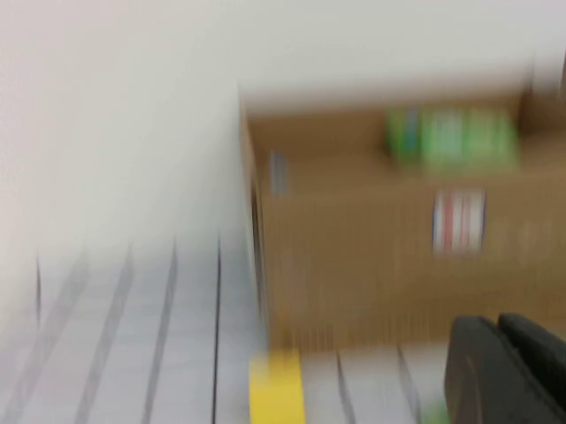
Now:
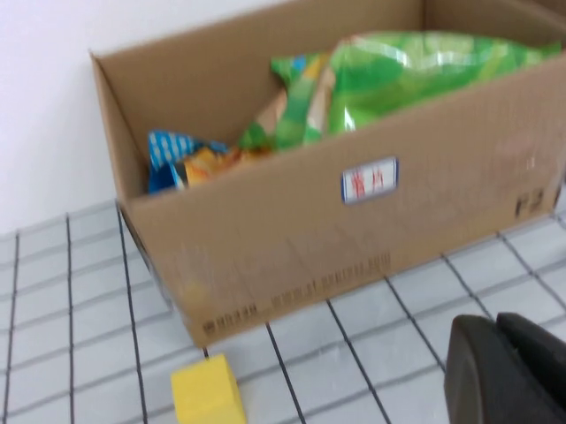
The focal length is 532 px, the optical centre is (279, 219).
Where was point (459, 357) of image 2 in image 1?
on the gripper
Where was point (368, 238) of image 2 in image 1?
[448, 283]
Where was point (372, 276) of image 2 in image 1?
[446, 331]
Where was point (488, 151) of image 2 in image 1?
out of view
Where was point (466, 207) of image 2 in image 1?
[544, 278]
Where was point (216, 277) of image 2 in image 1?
[307, 279]
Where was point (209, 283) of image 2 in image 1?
[300, 284]
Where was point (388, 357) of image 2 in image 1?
hidden
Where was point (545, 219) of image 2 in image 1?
out of view
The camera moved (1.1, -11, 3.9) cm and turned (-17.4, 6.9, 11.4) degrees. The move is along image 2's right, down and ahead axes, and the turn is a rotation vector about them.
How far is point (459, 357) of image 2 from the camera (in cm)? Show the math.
Match in image 1: it moves with the camera, so can't triangulate
Depth: about 10.5 cm
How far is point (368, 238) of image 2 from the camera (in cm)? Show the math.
Match in image 1: (448, 283)
Lens distortion: small
With the camera's turn undone = (448, 283) rotated by (17.4, -6.9, -11.4) degrees = (375, 93)
Shift in y = 93 - 238 = -145 px
Pixels from centre = 93 - 219 = -126 px
Depth = (focal length * move down - pixels from centre * move ahead) / shift = (532 * (-11) - (-126) * 3.9) / (-145) = (-5852 - (-491.4)) / (-145) = -5360.6 / (-145) = 37.0 cm
